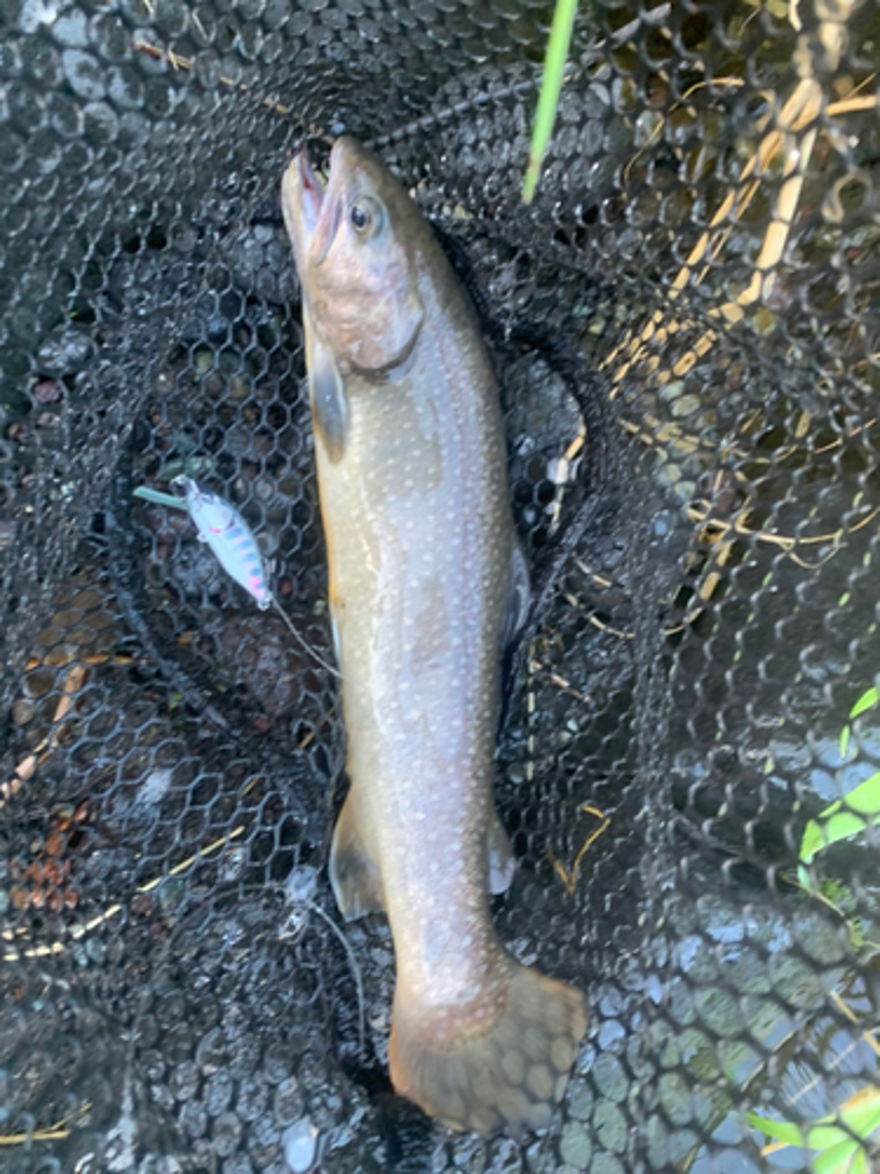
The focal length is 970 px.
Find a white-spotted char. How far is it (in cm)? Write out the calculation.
Location: (423, 637)
Opposite edges: (346, 137), (479, 1130)
Size in pixels = √((479 − 346)² + (1130 − 137)²) = 1002 px
True size ≈ 34.0 cm
Distance = focal length × true size / size in pixels = 970 × 34.0 / 1002 = 32.9 cm
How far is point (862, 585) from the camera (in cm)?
28.4
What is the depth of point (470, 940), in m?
0.322
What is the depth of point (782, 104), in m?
0.275
